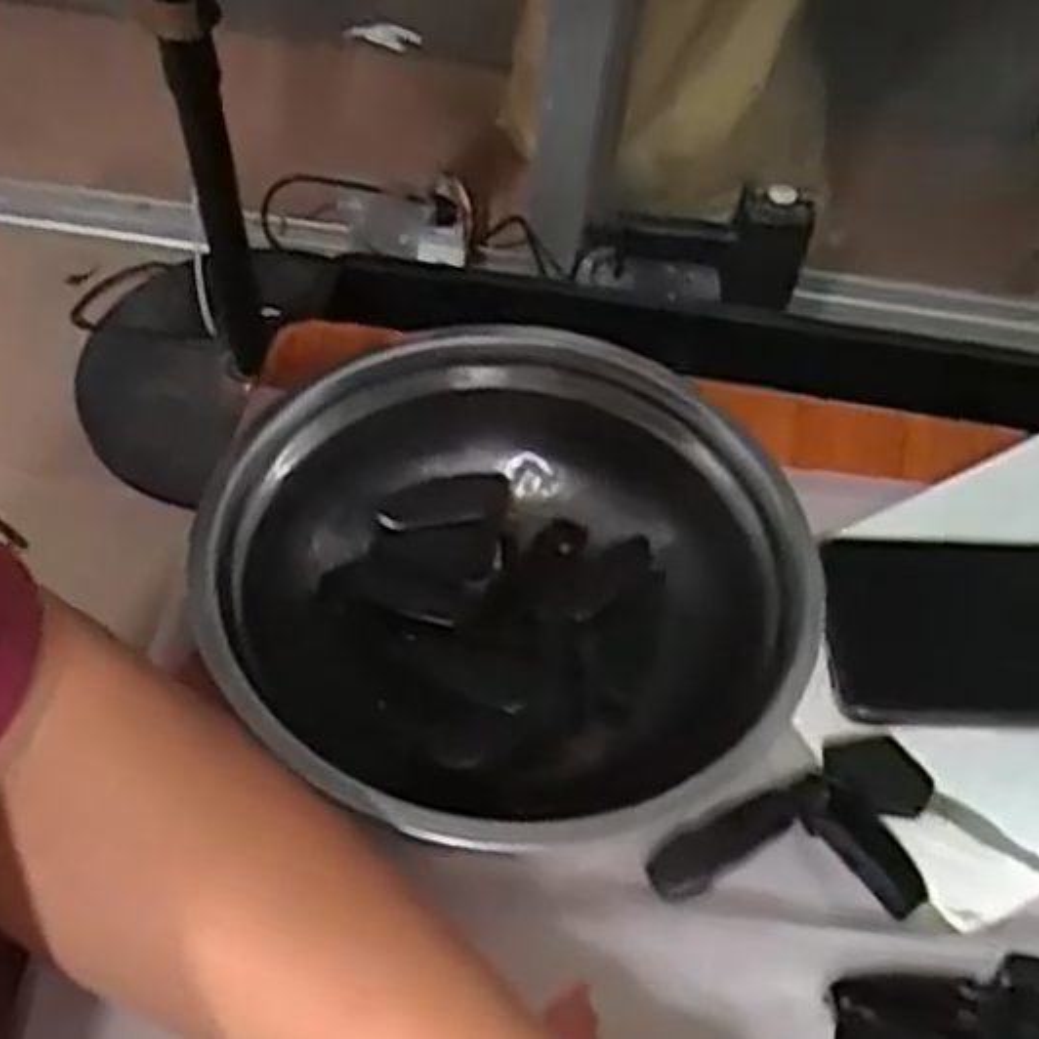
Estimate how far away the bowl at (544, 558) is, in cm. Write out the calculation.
Edge pixels: (185, 597), (823, 597)
Real span ≈ 22.7 cm
Span in the image = 823 - 185 = 638 px
Focal length ≈ 1270 px
Depth = focal length · real span / span in the image = 1270 · 22.7 / 638 = 45.2 cm
